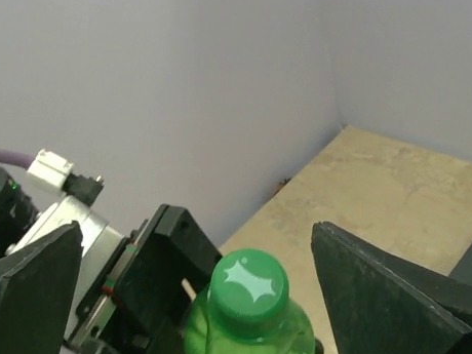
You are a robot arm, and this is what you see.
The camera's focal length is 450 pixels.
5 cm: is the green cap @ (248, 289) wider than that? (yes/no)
No
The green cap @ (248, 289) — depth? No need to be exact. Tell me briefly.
Relative to the camera, the green cap @ (248, 289) sits at a depth of 16 cm.
